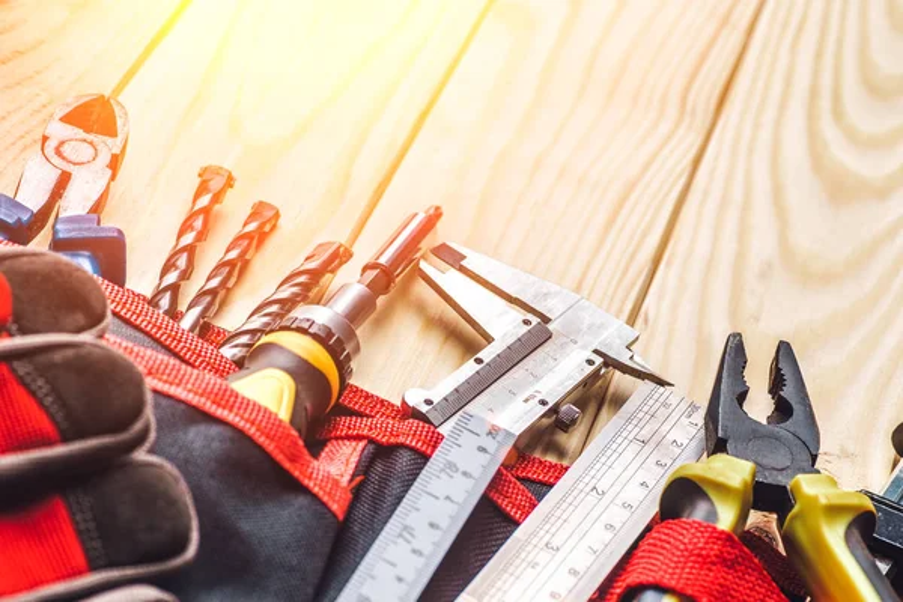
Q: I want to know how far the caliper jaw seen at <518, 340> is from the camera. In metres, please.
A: Maybe 0.469m.
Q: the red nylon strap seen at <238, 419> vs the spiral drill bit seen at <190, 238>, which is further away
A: The spiral drill bit is the farther one.
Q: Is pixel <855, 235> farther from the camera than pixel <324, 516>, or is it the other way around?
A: Pixel <855, 235> is further away.
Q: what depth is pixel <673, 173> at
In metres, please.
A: I'd estimate 0.545m.
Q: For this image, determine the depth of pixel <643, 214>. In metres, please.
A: Close to 0.534m.
